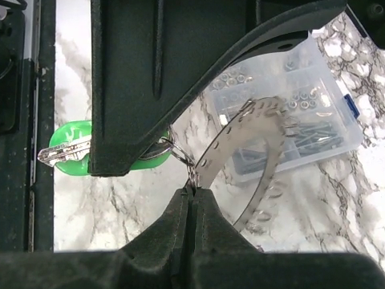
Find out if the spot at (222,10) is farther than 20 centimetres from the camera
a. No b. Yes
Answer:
a
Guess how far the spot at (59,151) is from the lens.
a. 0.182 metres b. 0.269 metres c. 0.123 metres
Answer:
c
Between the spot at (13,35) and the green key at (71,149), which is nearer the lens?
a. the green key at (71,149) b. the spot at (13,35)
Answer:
a
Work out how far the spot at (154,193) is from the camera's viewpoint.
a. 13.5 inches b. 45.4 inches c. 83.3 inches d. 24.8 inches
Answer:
a
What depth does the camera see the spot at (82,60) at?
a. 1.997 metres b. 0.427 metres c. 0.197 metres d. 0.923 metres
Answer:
b
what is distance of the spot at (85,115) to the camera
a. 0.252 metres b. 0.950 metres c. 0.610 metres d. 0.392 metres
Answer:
d
